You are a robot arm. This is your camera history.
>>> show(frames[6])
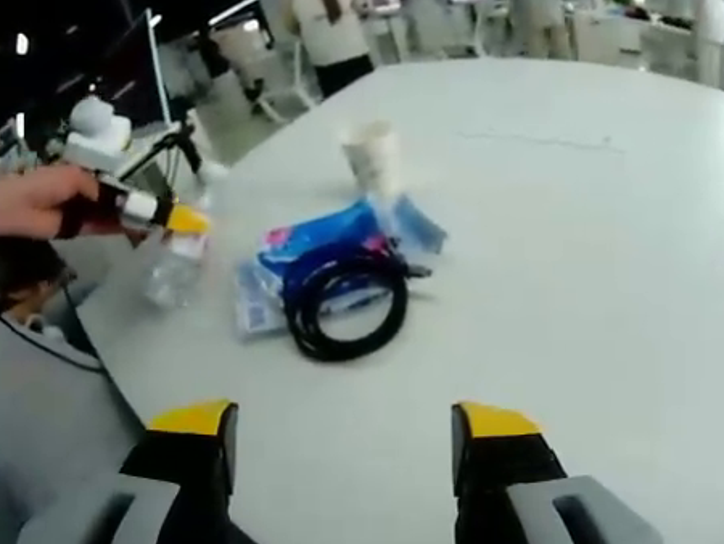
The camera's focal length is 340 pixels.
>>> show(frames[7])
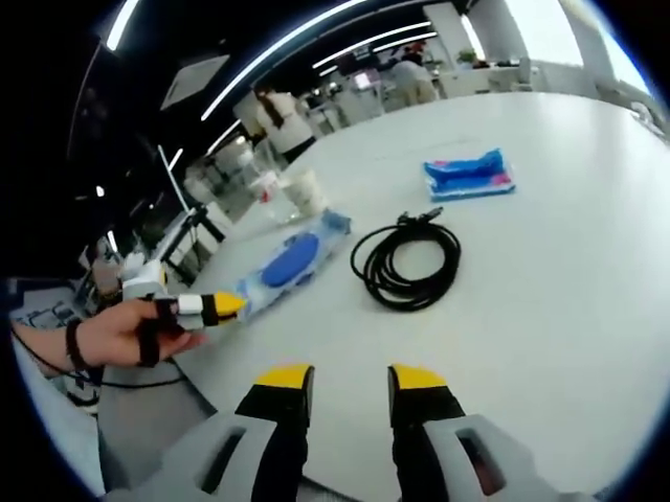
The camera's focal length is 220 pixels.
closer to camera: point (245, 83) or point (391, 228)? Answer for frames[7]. Point (391, 228).
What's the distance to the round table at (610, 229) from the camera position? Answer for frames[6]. 28.1 centimetres.
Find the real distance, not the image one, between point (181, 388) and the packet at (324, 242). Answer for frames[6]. 20.3 centimetres.
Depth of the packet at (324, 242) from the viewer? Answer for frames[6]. 32.9 centimetres.
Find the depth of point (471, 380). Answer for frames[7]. 12.5 centimetres.
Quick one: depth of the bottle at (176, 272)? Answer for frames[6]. 35.7 centimetres.
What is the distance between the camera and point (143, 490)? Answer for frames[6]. 5.0 centimetres.
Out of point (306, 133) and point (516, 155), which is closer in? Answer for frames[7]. Point (516, 155).
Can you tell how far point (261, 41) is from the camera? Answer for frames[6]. 365.7 centimetres.
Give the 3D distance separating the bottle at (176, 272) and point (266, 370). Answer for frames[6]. 17.7 centimetres.
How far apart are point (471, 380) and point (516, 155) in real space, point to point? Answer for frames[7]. 36.0 centimetres.
